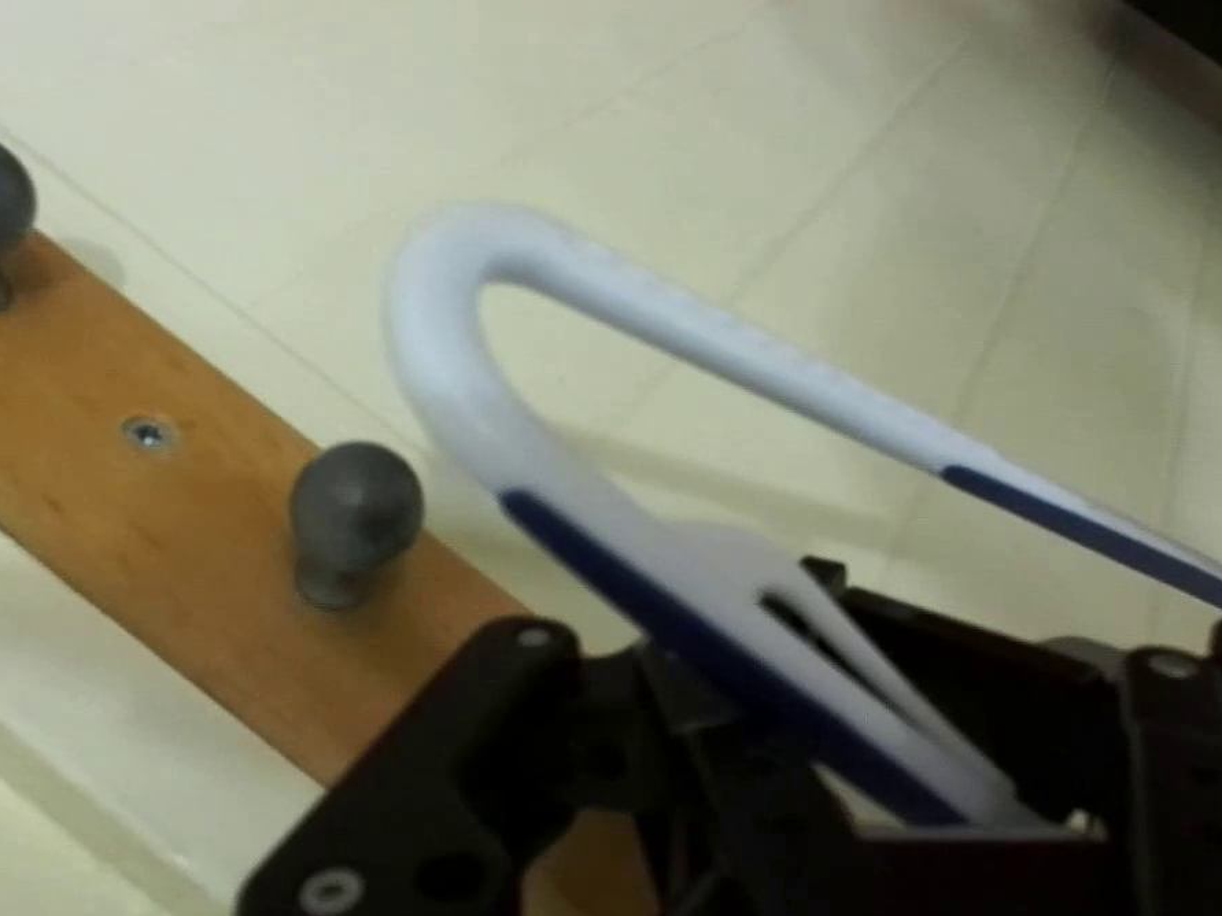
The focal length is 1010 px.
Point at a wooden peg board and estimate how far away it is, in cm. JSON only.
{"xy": [3, 395], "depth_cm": 16.8}
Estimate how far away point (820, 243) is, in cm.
39.4
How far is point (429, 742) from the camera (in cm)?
10.6
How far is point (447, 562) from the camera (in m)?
0.180
